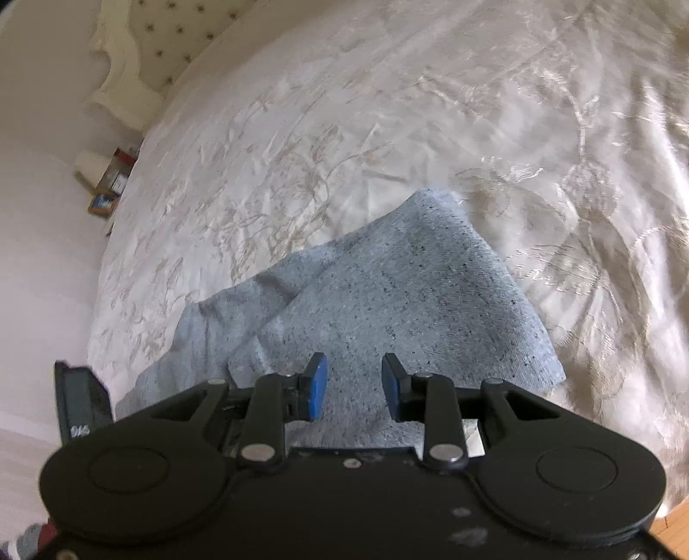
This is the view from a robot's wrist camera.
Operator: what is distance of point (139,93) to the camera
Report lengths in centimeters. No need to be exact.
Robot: Estimated at 134 centimeters.
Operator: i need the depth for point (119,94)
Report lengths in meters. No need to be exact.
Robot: 1.28 meters or so.
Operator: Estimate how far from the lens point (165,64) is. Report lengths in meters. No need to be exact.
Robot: Estimated at 1.27 meters.
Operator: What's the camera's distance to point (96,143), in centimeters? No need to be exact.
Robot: 147 centimeters from the camera.
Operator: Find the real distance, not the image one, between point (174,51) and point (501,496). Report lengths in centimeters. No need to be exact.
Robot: approx 208 centimeters
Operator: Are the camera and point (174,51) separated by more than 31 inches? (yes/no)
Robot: yes
